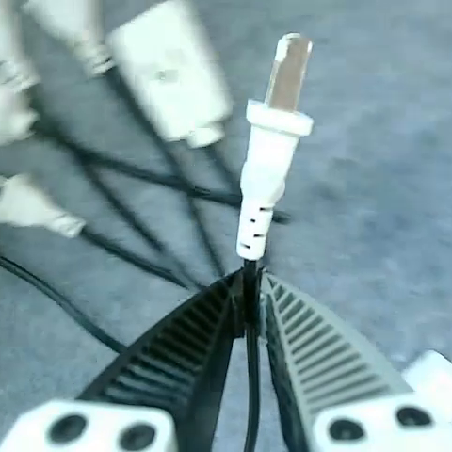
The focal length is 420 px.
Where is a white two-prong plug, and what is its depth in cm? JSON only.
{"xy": [22, 206], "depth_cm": 20.2}
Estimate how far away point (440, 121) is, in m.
0.186
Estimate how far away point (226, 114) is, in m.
0.191
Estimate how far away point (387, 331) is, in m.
0.220
